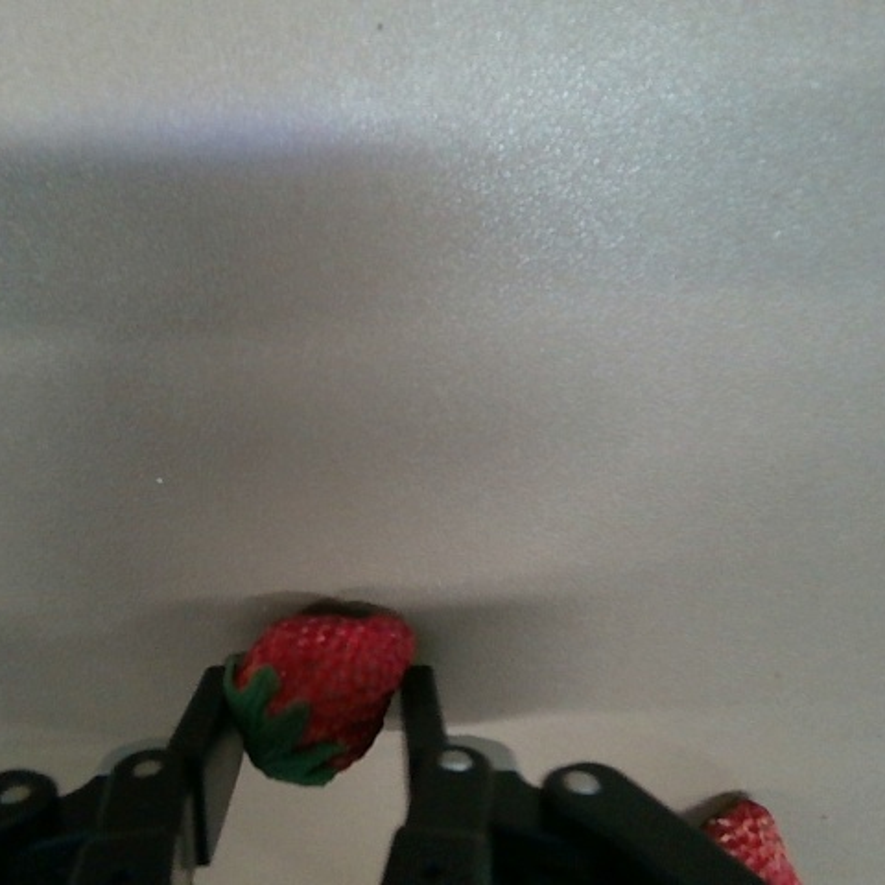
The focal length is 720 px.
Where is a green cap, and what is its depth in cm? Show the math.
Position in the image: (279, 740)
Edge pixels: (225, 666), (323, 784)
Size in pixels = √((323 - 225)² + (784 - 666)²) = 153 px
Actual size ≈ 3.0 cm
Depth = focal length × actual size / size in pixels = 720 × 3.0 / 153 = 14.1 cm
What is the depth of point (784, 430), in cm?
14.1
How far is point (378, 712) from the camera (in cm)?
14.3
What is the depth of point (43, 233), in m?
0.125
